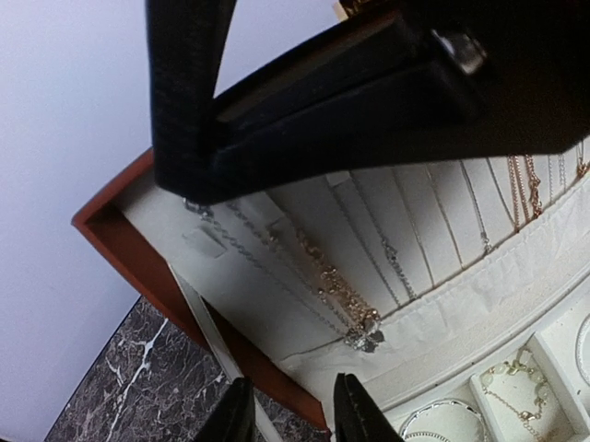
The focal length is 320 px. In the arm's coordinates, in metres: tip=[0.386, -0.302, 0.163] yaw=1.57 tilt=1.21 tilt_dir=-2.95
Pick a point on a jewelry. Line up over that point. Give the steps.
Jewelry: at (466, 175)
Where the gripper would land: (388, 421)
Offset right in the image ≈ 0.077 m
Offset up in the image ≈ 0.063 m
Image right, in the arm's axes = (cos(yaw), sin(yaw)) = (cos(1.57), sin(1.57)) = (0.001, 1.000)
Image up, in the arm's axes = (-sin(yaw), cos(yaw)) = (-1.000, 0.001)
Move = offset right × image right + offset up × image up = 0.077 × (0.001, 1.000) + 0.063 × (-1.000, 0.001) = (-0.063, 0.077) m
Target = tip + move = (0.386, -0.302) + (-0.063, 0.077) = (0.323, -0.225) m
Length of the move = √((-0.063)² + 0.077²) = 0.099 m
Lined up to begin with (within 0.02 m)? 0.099 ≥ 0.02, so no
